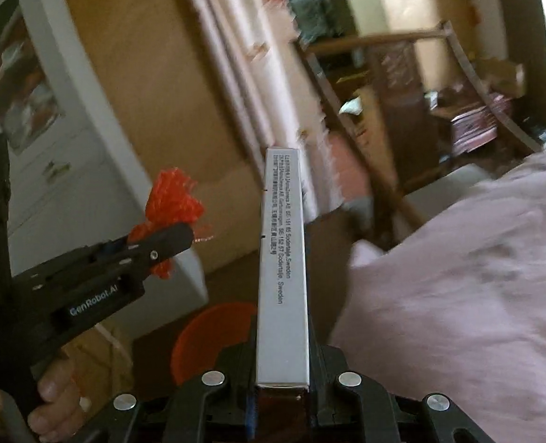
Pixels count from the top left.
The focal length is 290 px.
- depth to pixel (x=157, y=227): 185 millimetres
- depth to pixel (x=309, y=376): 72 millimetres
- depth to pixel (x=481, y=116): 1377 millimetres
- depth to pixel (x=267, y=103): 1397 millimetres
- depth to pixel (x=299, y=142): 1600 millimetres
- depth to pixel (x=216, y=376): 74 millimetres
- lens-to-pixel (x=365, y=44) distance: 598 millimetres
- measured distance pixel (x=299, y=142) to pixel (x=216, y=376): 1614 millimetres
